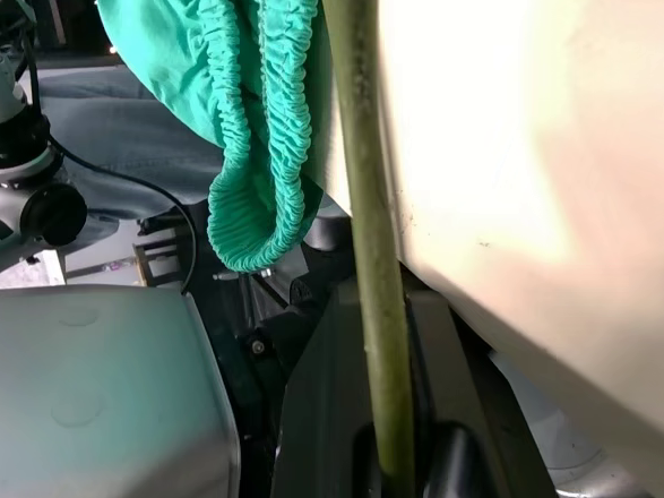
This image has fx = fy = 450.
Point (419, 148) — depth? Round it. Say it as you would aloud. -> Eight centimetres
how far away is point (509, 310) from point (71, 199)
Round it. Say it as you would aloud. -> Forty-three centimetres
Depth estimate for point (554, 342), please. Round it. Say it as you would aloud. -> Six centimetres
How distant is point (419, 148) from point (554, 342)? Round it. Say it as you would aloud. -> Four centimetres
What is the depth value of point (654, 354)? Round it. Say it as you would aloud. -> Five centimetres
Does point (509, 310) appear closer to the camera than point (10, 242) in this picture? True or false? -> True
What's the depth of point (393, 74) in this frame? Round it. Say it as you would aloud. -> Seven centimetres
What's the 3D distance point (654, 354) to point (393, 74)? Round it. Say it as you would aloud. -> Six centimetres
